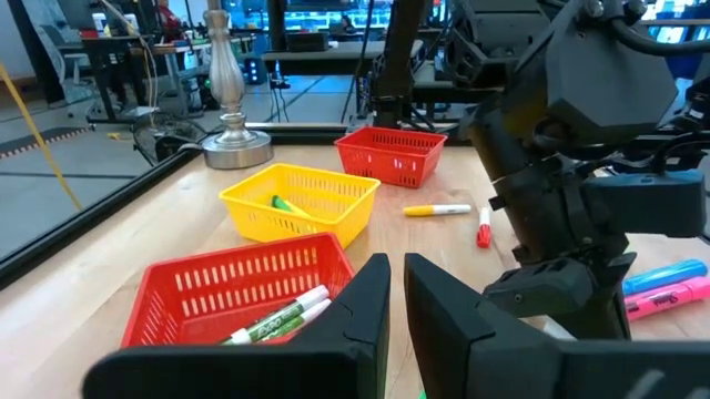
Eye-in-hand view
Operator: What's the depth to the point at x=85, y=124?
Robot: 375.3 centimeters
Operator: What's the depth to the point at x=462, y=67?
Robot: 25.2 centimeters
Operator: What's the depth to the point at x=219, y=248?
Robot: 40.7 centimeters
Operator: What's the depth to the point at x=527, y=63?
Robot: 20.3 centimeters
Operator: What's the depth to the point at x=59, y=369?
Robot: 26.6 centimeters
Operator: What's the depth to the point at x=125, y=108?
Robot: 360.5 centimeters
